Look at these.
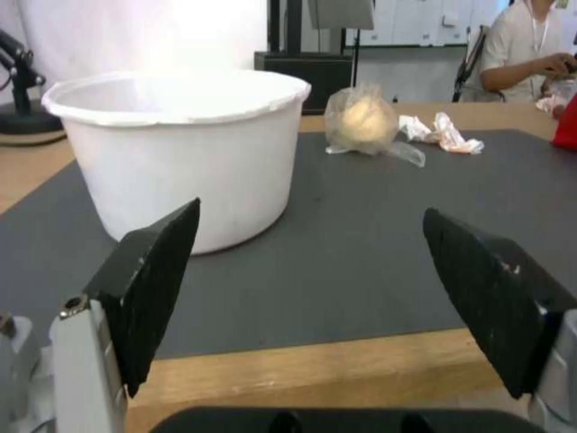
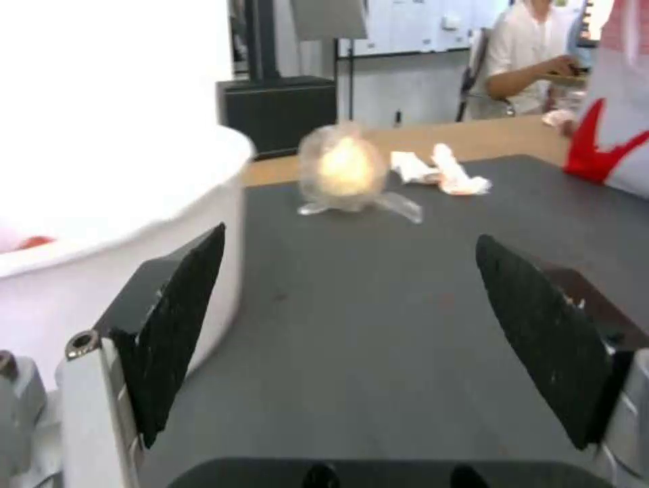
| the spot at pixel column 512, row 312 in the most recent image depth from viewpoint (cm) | 11 |
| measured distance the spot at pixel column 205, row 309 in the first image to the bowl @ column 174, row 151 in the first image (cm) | 8 |
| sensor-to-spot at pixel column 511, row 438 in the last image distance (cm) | 17 |
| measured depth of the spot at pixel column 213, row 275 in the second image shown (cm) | 12 |
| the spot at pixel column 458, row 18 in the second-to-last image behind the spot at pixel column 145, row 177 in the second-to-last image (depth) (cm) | 251 |
